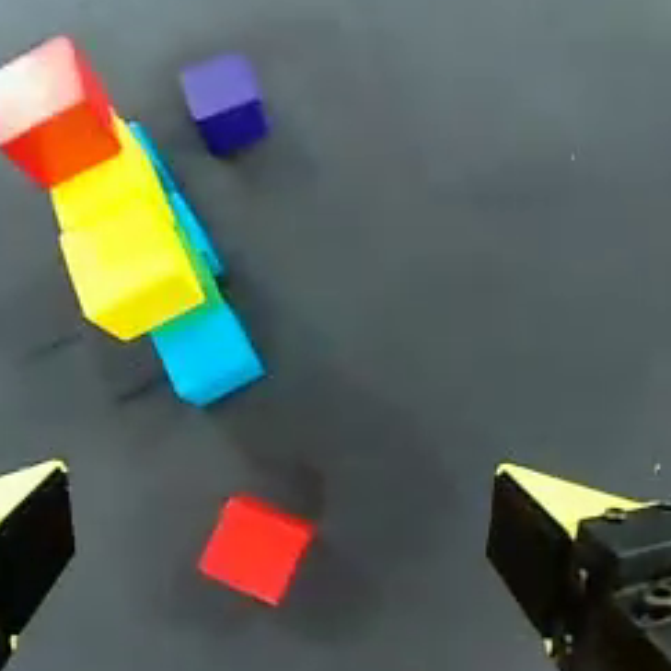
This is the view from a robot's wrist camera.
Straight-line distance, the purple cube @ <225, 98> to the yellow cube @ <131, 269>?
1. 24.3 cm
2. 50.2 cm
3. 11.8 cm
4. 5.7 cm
3
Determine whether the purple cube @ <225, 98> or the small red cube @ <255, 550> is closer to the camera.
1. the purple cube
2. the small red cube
2
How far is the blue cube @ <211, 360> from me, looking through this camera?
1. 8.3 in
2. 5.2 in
1
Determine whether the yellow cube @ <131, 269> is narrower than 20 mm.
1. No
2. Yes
1
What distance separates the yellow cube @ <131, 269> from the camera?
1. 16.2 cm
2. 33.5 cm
1
